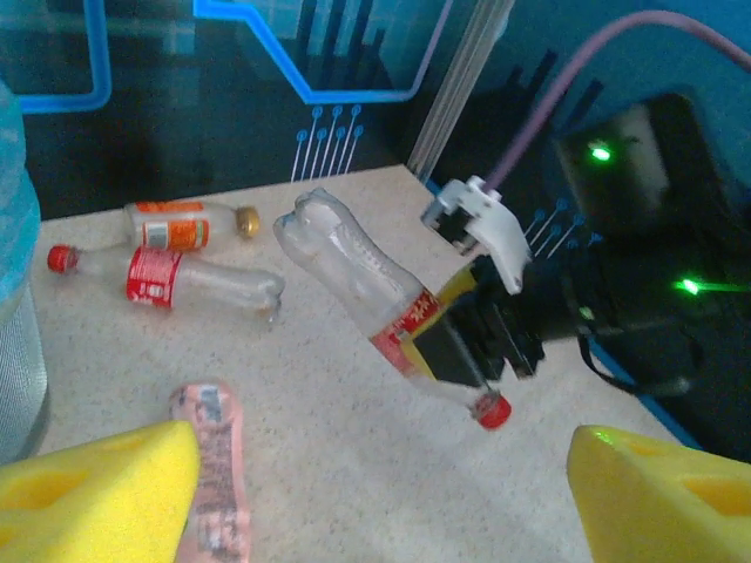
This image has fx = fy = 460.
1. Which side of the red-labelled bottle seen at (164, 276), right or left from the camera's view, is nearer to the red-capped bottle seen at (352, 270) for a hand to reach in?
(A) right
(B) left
A
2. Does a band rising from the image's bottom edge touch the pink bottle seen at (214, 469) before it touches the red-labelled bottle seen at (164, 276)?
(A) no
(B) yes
B
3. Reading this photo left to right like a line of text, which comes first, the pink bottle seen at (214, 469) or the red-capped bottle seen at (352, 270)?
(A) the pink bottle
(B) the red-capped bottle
A
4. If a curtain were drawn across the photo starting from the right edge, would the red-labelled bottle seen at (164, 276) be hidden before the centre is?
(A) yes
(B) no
B
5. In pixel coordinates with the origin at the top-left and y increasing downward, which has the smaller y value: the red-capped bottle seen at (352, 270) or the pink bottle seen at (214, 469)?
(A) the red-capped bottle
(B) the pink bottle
A
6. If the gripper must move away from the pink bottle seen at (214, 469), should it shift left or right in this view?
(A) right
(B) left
A
